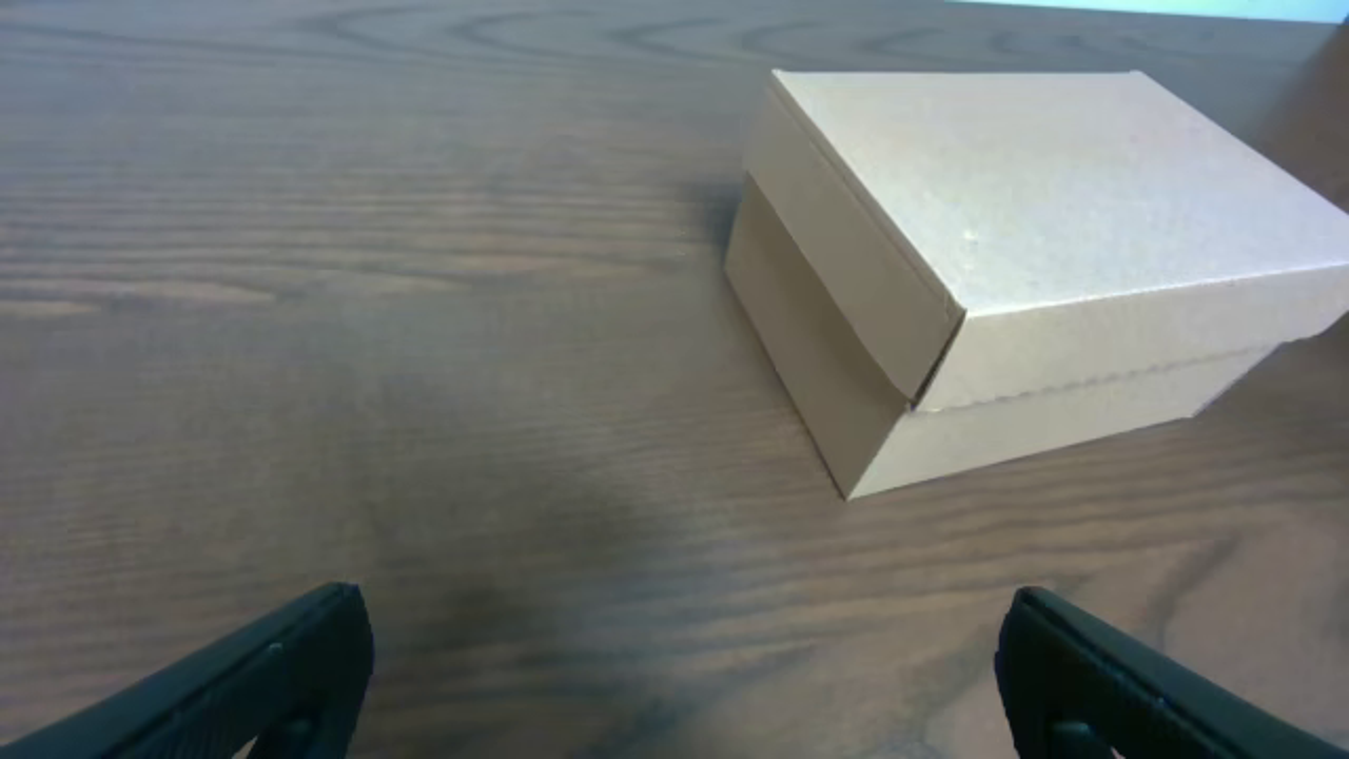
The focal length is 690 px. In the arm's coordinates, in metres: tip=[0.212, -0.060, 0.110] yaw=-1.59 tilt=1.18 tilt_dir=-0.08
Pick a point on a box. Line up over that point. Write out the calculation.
Box: pixel (1027, 260)
Going straight down, the gripper lands: below the picture
Gap right in the picture ≈ 0.107 m
Gap up in the picture ≈ 0.121 m
Picture right, in the arm's axes = (cos(yaw), sin(yaw)) = (cos(-1.59), sin(-1.59)) = (-0.019, -1.000)
Picture up, in the arm's axes = (-sin(yaw), cos(yaw)) = (1.000, -0.019)
Move = gap right * picture right + gap up * picture up = 0.107 * (-0.019, -1.000) + 0.121 * (1.000, -0.019) = (0.119, -0.109) m
Goal = tip + move = (0.212, -0.060) + (0.119, -0.109) = (0.331, -0.169) m
Length of the move = sqrt(0.119^2 + (-0.109)^2) = 0.161 m
Lined up before the move (within 0.02 m)? 0.161 >= 0.02, so no
